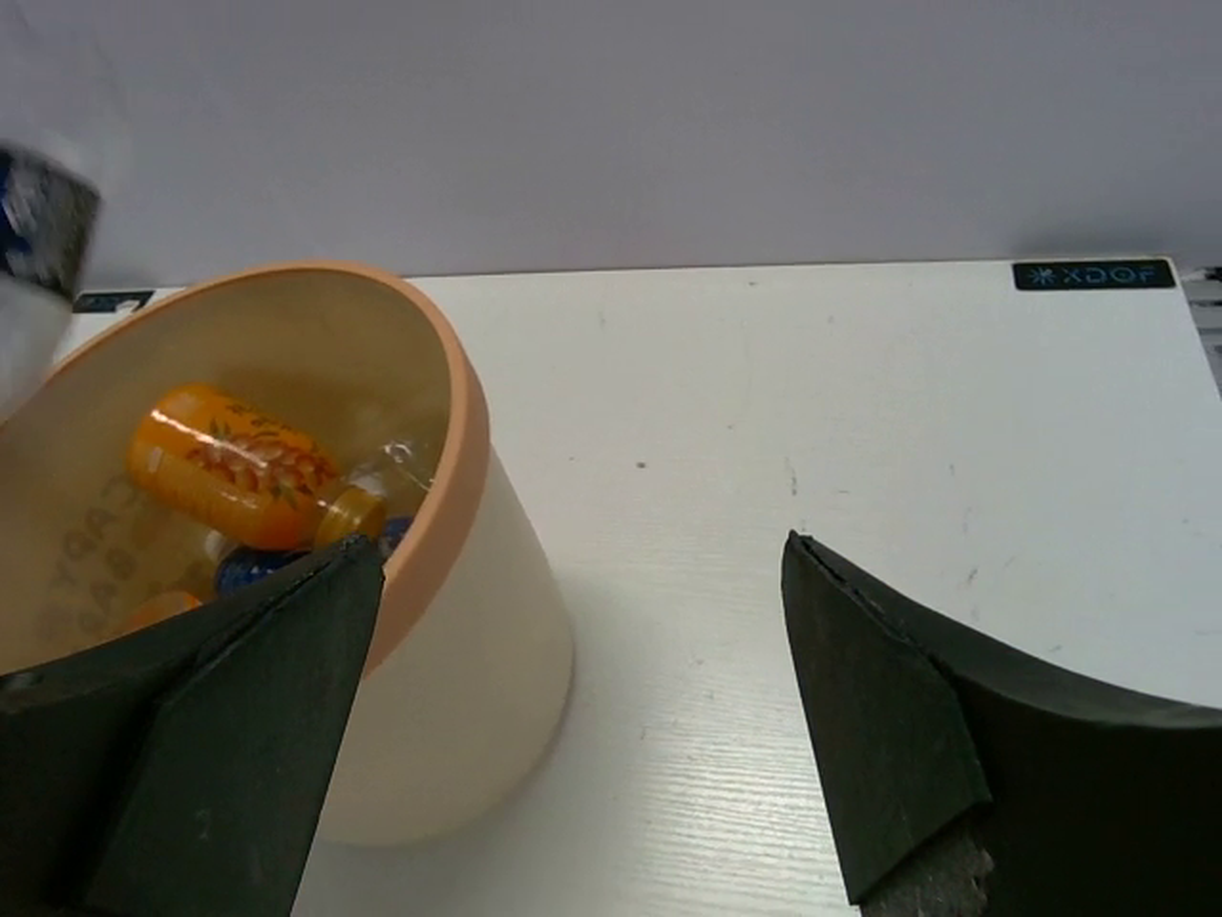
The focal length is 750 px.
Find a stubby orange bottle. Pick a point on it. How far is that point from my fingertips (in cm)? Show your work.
Where the fingertips would meet: pixel (579, 553), depth: about 14.9 cm
Stubby orange bottle: pixel (218, 459), depth: about 35.5 cm
Forward = object depth - fingertip depth = 35.5 - 14.9 = 20.6 cm
Right of the fingertips: about -18.1 cm
Down from the fingertips: about -2.2 cm
Total distance = sqrt(forward^2 + right^2 + down^2) = sqrt(20.6^2 + (-18.1)^2 + (-2.2)^2) = 27.5 cm
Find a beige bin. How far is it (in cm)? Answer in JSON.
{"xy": [337, 348], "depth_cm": 39.0}
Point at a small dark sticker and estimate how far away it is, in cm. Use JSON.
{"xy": [1033, 276], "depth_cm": 58.8}
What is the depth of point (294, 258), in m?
0.76
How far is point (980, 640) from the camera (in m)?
0.09
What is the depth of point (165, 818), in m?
0.08
